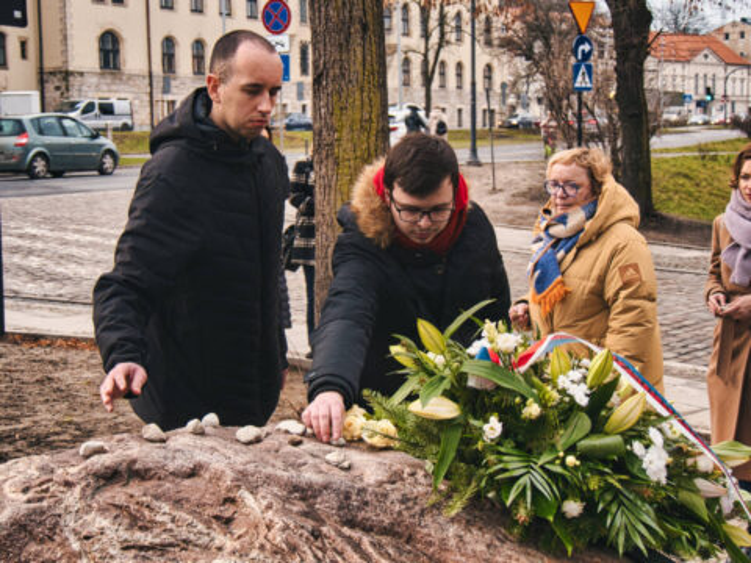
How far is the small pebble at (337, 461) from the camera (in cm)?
221.5
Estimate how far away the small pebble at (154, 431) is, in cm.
219.7
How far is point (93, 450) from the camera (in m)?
2.090
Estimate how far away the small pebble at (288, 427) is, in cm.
243.8
